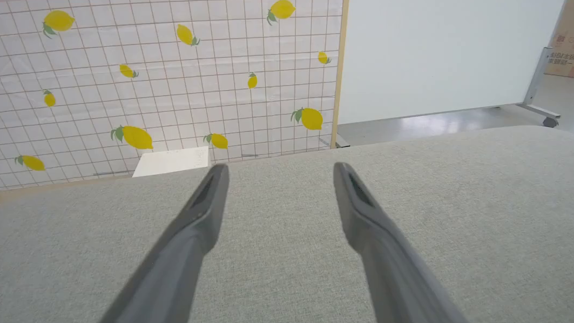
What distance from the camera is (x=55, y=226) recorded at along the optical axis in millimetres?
297

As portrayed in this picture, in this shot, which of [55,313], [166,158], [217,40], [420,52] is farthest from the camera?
[420,52]

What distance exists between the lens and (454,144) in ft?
1.556

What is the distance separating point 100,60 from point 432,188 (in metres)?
0.859

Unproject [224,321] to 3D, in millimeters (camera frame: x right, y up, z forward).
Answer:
(-49, -126, 206)

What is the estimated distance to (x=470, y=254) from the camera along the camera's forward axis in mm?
262

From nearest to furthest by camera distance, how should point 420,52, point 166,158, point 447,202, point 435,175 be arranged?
1. point 447,202
2. point 435,175
3. point 166,158
4. point 420,52

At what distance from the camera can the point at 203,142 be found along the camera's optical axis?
91.1cm

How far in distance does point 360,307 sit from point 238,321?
0.323 ft

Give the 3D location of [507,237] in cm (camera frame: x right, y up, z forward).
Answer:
(22.7, -7.9, 27.9)

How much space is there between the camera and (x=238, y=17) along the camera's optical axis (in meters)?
0.735

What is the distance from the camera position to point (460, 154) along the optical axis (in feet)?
1.434

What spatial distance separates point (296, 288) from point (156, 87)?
761 mm

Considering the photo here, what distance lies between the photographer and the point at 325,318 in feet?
0.687

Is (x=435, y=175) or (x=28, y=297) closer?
(x=28, y=297)

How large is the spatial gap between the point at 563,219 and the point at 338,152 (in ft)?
0.937

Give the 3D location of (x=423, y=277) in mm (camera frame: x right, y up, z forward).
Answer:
(32, -28, 64)

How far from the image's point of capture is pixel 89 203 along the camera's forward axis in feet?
1.097

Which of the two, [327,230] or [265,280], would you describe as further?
[327,230]

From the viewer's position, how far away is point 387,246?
74 mm

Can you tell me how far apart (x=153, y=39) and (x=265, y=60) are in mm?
333

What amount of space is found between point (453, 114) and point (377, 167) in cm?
135.2

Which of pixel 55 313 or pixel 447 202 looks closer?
pixel 55 313
